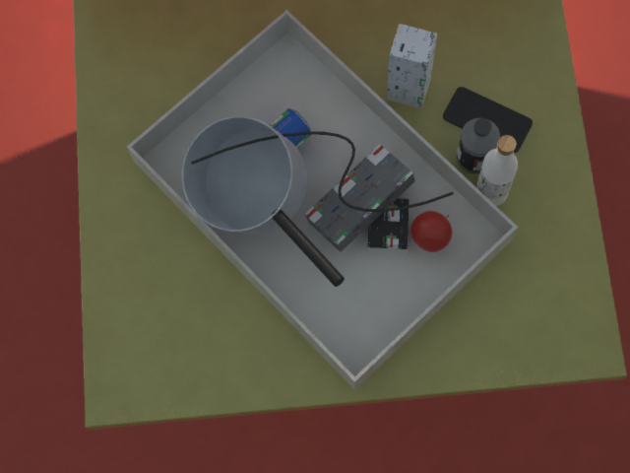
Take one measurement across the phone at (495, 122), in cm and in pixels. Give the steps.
Real size ≈ 15.5 cm
Opposite edges: (450, 101), (525, 136)
Size in pixels = √((525 - 450)² + (136 - 101)²) = 83 px
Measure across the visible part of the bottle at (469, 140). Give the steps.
Real size ≈ 5.8 cm
Opposite edges: (460, 134), (487, 152)
Size in pixels = √((487 - 460)² + (152 - 134)²) = 32 px
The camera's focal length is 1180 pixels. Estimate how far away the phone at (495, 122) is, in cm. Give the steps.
Depth = focal length · real size / size in pixels = 1180 · 15.5 / 83 = 220.4 cm
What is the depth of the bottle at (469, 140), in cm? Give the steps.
Depth = focal length · real size / size in pixels = 1180 · 5.8 / 32 = 213.9 cm
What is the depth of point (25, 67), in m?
3.065
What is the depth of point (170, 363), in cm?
210.8
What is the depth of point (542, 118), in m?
2.229
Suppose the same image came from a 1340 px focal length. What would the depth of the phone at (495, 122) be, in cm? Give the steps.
Depth = focal length · real size / size in pixels = 1340 · 15.5 / 83 = 250.2 cm
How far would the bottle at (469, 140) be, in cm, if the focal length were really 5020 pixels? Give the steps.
Depth = focal length · real size / size in pixels = 5020 · 5.8 / 32 = 909.9 cm
